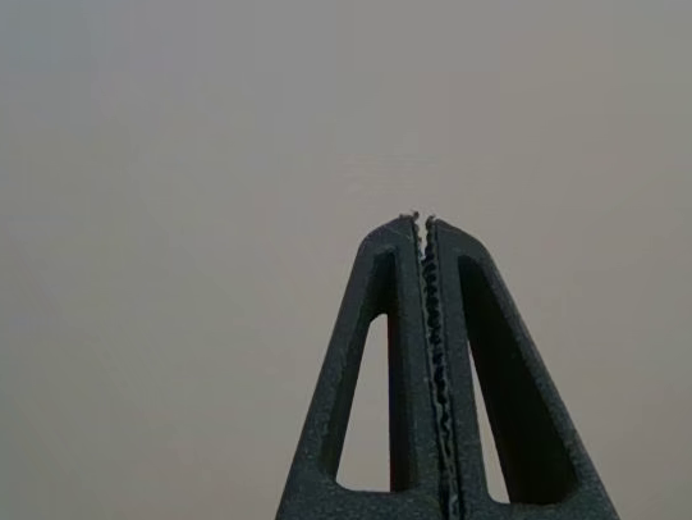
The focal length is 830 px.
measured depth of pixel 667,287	56.6 centimetres
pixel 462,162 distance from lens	51.6 centimetres
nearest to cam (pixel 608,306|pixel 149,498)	pixel 608,306
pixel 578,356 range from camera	60.5 centimetres
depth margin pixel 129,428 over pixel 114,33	17.8 centimetres
